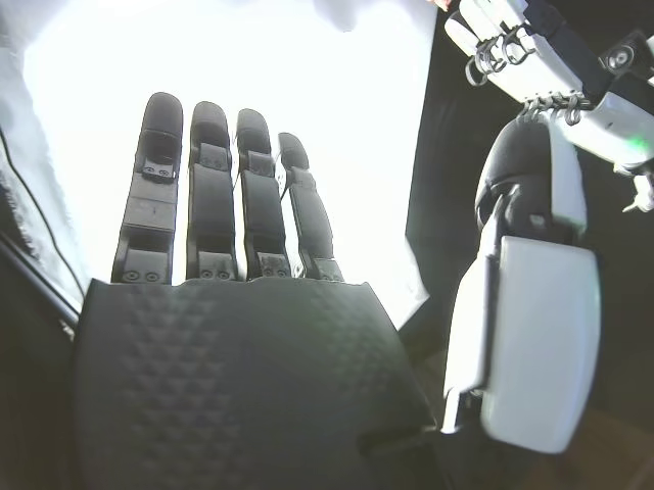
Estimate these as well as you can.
Distance of the spot at <20, 221> from the lens? 45cm.
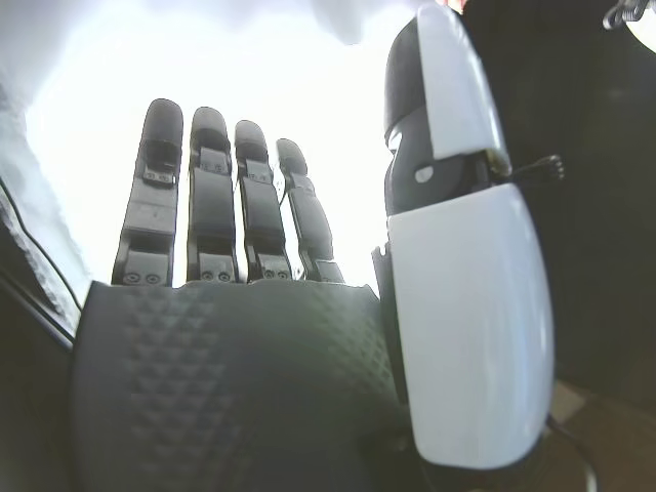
Distance of the spot at <63, 316> from the lens? 48cm.
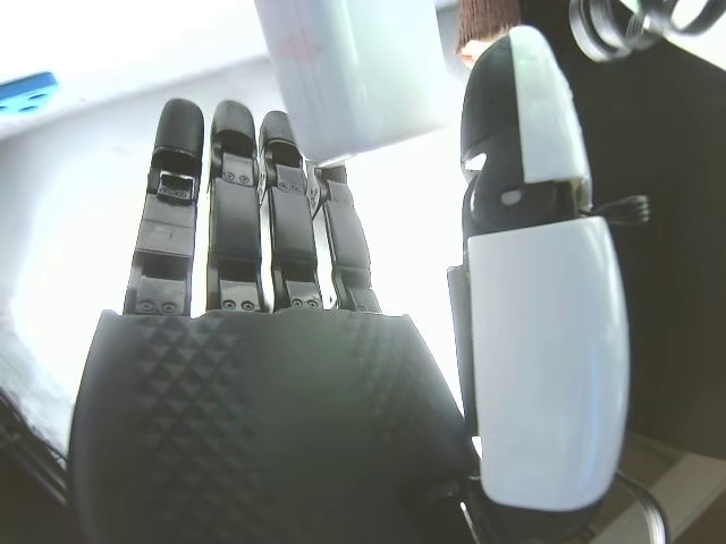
Distance of the spot at <124, 224> from the lens? 45cm.
